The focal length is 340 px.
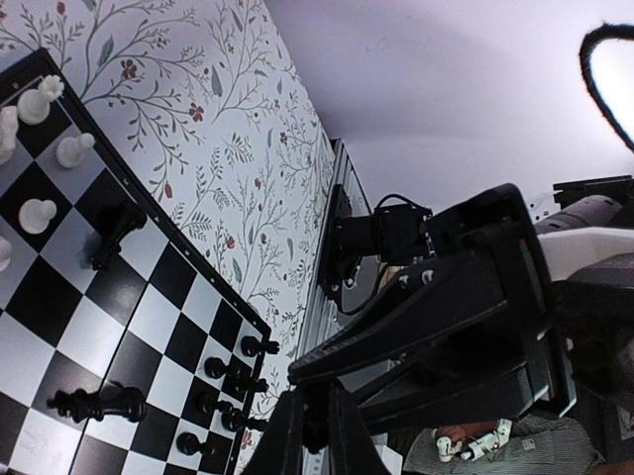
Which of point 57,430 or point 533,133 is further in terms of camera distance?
point 533,133

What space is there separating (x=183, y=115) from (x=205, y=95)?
3.9cm

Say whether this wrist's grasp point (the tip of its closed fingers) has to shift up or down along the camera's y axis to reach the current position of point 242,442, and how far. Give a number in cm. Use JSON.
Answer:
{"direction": "down", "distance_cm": 13.5}

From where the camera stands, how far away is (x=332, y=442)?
66 mm

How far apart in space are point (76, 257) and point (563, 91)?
705 millimetres

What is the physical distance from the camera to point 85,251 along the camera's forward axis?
14.4 centimetres

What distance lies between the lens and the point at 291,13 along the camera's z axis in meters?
0.438

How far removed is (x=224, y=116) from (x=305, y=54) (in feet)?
0.925

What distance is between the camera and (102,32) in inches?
6.66

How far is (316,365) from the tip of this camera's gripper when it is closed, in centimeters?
1.5

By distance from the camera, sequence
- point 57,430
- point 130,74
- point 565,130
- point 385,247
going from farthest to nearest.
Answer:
point 565,130, point 385,247, point 130,74, point 57,430

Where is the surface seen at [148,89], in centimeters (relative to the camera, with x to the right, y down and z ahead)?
(-12.1, -10.4, 21.1)

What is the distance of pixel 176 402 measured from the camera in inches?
7.18

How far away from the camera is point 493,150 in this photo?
61.2cm

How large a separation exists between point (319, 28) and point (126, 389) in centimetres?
52.1

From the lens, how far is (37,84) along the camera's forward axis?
11.8 cm

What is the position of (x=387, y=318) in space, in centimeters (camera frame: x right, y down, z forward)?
(2.4, 2.8, 10.8)

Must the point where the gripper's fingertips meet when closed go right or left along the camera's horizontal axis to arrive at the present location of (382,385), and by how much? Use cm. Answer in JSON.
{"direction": "right", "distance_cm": 2.9}

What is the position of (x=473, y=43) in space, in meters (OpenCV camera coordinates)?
(0.252, -0.302, 0.440)

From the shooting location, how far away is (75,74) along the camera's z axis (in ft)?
0.504

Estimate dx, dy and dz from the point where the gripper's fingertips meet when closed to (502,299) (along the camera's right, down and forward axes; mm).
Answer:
(63, -29, 7)

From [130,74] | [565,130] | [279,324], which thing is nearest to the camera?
[130,74]

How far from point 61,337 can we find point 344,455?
0.140 meters

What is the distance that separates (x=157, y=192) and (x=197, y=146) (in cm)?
6.3

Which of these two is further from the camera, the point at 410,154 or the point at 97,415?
the point at 410,154

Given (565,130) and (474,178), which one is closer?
(565,130)

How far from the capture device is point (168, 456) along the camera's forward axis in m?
0.164
